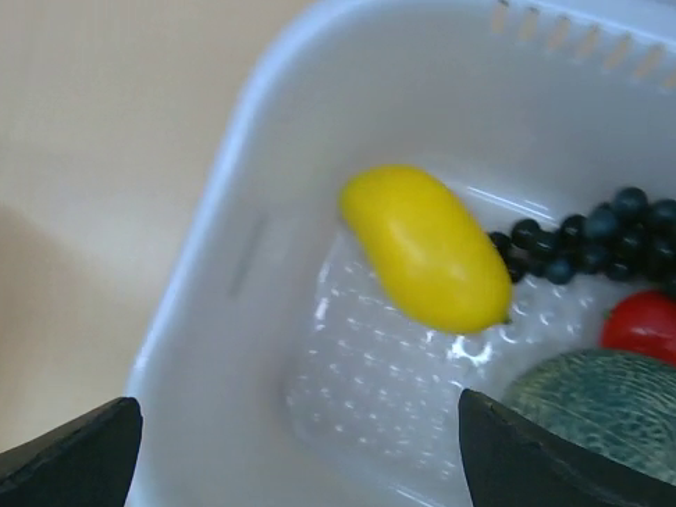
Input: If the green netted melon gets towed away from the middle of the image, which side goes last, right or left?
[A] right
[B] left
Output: B
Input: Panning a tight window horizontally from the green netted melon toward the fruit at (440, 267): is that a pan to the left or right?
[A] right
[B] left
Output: B
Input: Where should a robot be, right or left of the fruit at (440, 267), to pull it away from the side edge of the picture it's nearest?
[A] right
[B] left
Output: B
